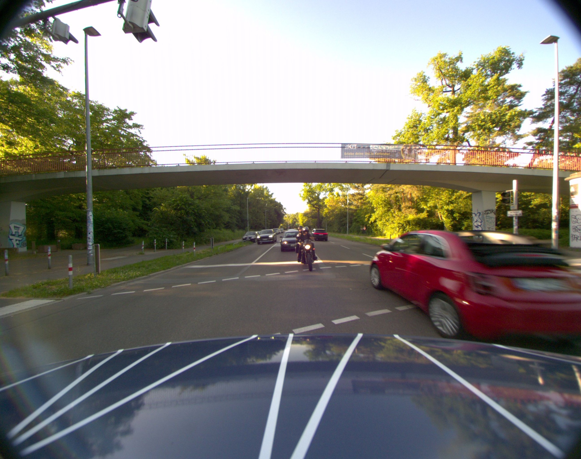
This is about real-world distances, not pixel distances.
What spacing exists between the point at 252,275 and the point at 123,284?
4190mm

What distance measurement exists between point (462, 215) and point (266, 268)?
30172 mm

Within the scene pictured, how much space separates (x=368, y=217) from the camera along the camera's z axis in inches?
1276

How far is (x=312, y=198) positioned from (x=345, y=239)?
135 ft

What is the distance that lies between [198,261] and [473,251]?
1171cm

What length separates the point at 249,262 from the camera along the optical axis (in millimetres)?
10579

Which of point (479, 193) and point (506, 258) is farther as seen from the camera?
point (479, 193)

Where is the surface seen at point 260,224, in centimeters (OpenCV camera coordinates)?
(-909, -222, 5921)

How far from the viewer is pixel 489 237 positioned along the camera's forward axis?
14538 millimetres

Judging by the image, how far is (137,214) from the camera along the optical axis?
28.8 meters

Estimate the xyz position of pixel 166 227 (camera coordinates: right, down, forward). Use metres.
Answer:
(-10.88, -0.37, 17.77)

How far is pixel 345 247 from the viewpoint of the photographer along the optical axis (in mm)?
16809

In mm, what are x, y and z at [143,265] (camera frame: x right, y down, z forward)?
(-7326, 1659, 10058)

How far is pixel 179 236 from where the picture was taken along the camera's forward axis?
62.1 feet

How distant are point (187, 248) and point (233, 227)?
2101 cm

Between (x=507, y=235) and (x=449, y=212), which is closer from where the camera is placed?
(x=507, y=235)

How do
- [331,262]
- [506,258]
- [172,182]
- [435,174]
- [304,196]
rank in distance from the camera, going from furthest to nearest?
[304,196] > [172,182] > [435,174] > [331,262] > [506,258]

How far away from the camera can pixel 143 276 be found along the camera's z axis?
25.6ft

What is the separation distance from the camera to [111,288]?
20.9 feet

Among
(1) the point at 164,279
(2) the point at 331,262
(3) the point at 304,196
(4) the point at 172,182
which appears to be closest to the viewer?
(1) the point at 164,279

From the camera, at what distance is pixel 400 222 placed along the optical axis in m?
25.5

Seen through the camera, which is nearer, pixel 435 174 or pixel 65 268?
pixel 65 268

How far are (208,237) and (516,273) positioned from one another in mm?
23669
